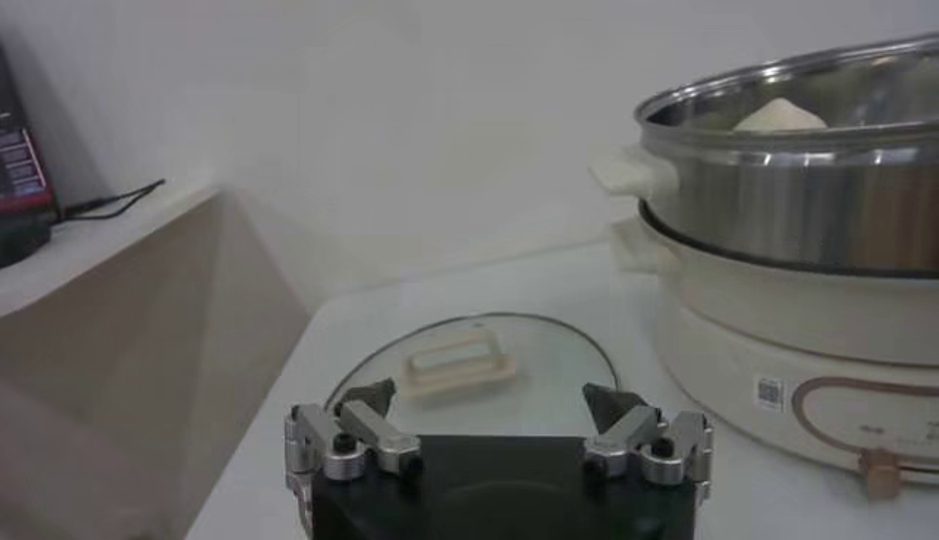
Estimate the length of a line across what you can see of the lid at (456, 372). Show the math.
Real size: about 27.2 cm
Edge pixels: (353, 371), (617, 375)
Apparent size = sqrt((617 - 353)^2 + (375 - 371)^2) = 264 px
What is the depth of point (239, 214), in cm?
66.2
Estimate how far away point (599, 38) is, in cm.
57.2
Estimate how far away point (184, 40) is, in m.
0.572
